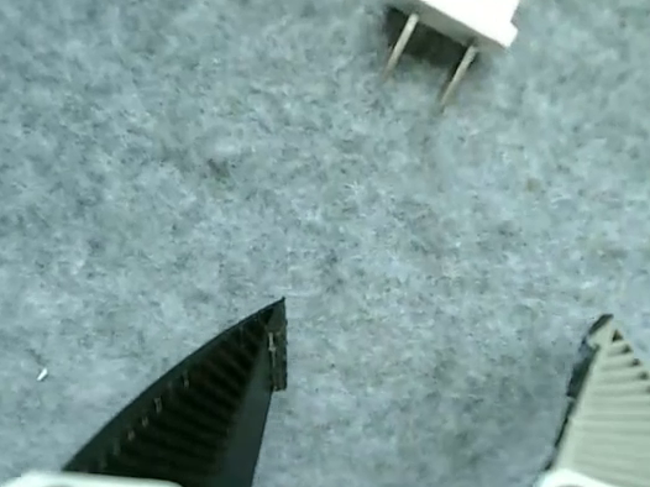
point (142, 179) z distance from camera	12.0 centimeters
camera depth of point (110, 141)	11.8 centimeters
point (113, 441) camera distance	8.4 centimeters
point (110, 141)–point (8, 250) distance	3.5 centimeters
depth to point (379, 251)	12.4 centimeters
